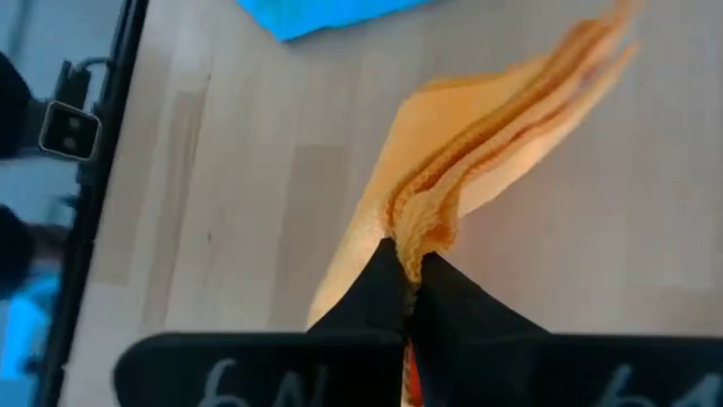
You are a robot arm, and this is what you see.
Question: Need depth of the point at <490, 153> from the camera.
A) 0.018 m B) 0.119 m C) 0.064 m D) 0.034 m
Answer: B)

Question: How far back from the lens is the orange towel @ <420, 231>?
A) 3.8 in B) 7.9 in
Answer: A)

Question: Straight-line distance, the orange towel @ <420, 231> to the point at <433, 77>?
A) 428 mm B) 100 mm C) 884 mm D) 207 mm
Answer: D)

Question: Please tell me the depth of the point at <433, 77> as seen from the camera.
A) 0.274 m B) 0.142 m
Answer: A)

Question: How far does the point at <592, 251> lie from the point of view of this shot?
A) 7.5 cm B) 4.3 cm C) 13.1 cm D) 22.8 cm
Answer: D)

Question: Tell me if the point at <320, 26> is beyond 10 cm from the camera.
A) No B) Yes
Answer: B)

